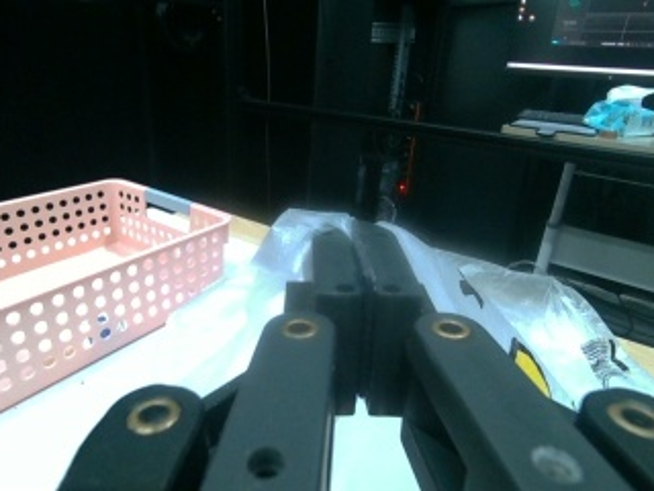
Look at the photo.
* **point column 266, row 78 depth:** 1.47 m
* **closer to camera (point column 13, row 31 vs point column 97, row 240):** Point column 97, row 240
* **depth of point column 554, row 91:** 1.70 m
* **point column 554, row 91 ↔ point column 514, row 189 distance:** 0.42 m
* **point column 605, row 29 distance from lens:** 1.28 m
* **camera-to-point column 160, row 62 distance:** 1.32 m
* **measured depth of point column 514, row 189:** 1.65 m
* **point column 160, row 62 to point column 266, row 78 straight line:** 0.34 m
